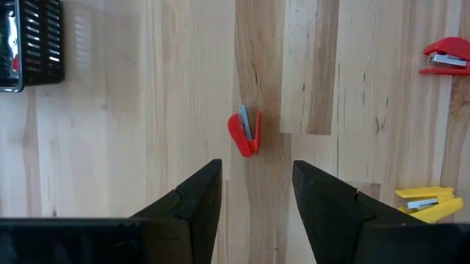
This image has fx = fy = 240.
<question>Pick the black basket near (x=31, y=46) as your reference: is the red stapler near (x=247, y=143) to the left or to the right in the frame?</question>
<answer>Right</answer>
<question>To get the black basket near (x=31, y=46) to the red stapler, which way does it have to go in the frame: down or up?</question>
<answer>Down</answer>
